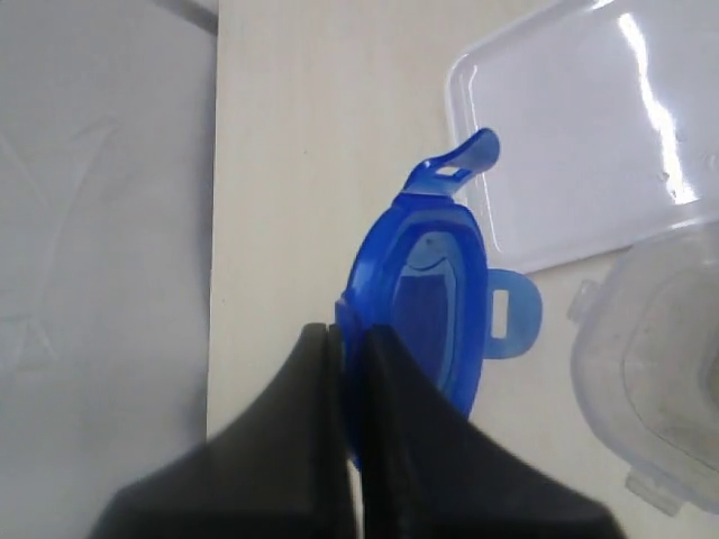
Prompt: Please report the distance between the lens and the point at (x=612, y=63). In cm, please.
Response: Its depth is about 37.3 centimetres.

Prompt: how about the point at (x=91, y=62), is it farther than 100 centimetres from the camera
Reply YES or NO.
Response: NO.

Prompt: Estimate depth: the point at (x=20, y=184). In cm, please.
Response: I'd estimate 54.8 centimetres.

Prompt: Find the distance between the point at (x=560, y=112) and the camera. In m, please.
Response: I'd say 0.392 metres.

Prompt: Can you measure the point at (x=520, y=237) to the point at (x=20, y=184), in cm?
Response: Around 47.5 centimetres, point to point.

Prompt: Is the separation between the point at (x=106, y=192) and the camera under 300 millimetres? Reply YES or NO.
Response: NO.

